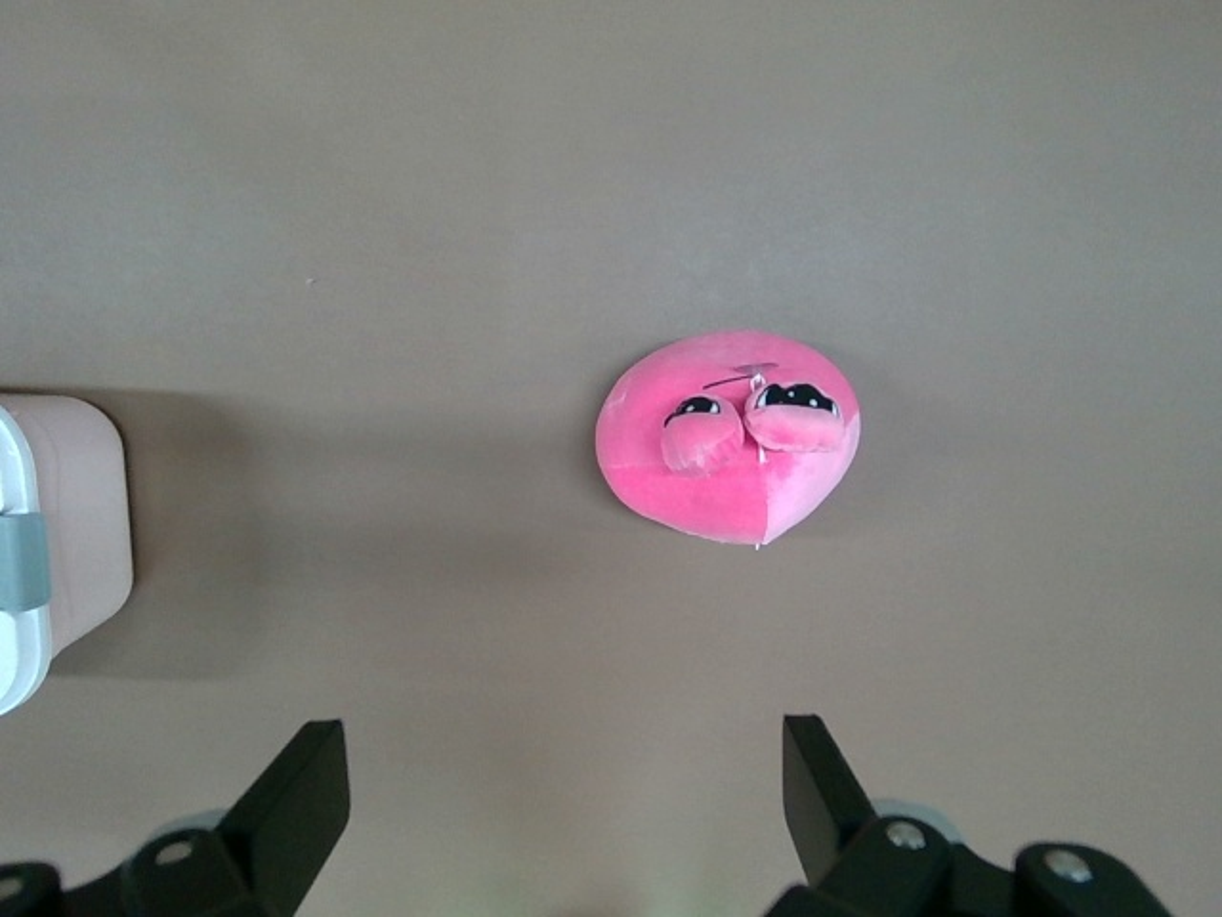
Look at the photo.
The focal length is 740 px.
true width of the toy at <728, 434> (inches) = 6.9
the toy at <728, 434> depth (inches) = 16.7
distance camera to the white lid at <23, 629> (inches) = 19.5
